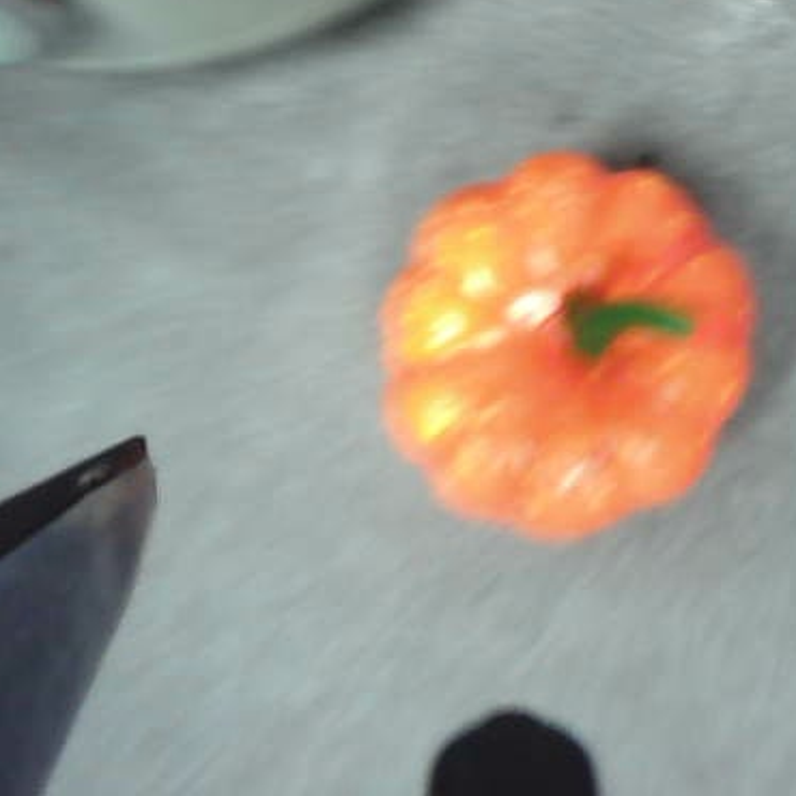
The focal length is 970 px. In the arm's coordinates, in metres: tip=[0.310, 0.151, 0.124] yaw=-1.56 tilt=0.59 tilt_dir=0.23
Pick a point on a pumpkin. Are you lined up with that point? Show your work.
Pumpkin: pixel (566, 340)
Spot straight below the gripper: (537, 467)
Offset right in the image ≈ 0.006 m
Offset up in the image ≈ 0.025 m
Image right, in the arm's axes = (cos(yaw), sin(yaw)) = (cos(-1.56), sin(-1.56)) = (0.011, -1.000)
Image up, in the arm's axes = (-sin(yaw), cos(yaw)) = (1.000, 0.011)
Move = offset right × image right + offset up × image up = 0.006 × (0.011, -1.000) + 0.025 × (1.000, 0.011) = (0.025, -0.006) m
Target = tip + move = (0.310, 0.151) + (0.025, -0.006) = (0.335, 0.145) m
Length of the move = √(0.025² + (-0.006)²) = 0.026 m
Lined up (within 0.02 m)? 0.026 ≥ 0.02, so no
